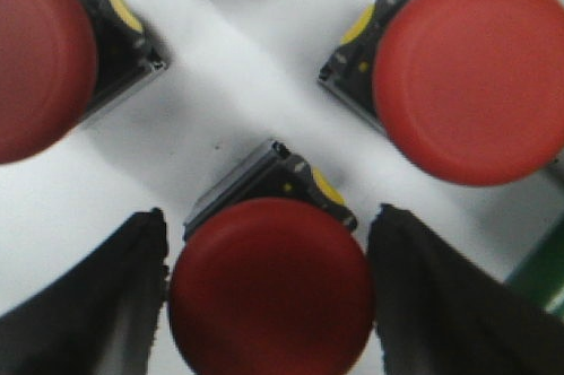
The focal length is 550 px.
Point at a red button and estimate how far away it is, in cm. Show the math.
Location: (271, 288)
Edge pixels: (170, 301), (372, 294)
Apparent size = sqrt((372 - 170)^2 + (301 - 294)^2) = 202 px
Real size: about 3.8 cm
Depth = focal length * real size / apparent size = 550 * 3.8 / 202 = 10.3 cm
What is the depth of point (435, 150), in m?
0.100
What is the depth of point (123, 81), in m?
0.137
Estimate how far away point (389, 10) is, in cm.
13.3
